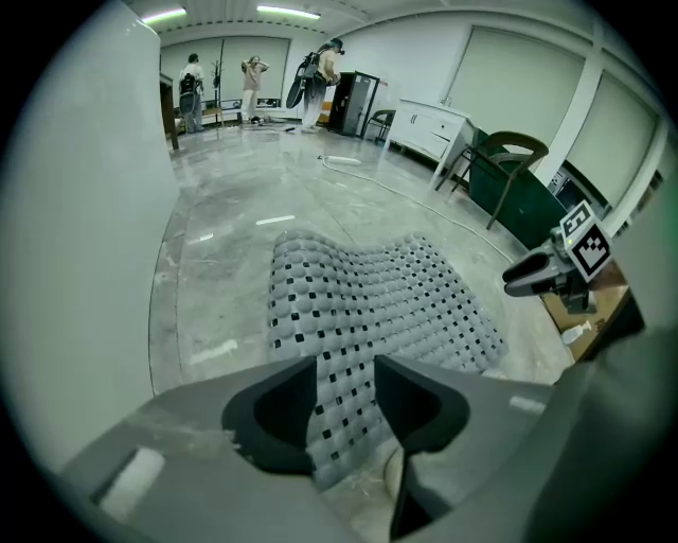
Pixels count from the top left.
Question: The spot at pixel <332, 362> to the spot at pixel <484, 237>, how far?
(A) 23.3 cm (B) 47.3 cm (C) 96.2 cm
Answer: C

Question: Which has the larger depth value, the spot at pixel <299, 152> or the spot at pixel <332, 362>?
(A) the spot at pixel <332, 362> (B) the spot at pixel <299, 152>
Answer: B

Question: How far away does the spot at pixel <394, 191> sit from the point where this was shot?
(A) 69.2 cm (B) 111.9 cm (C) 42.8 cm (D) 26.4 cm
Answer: A

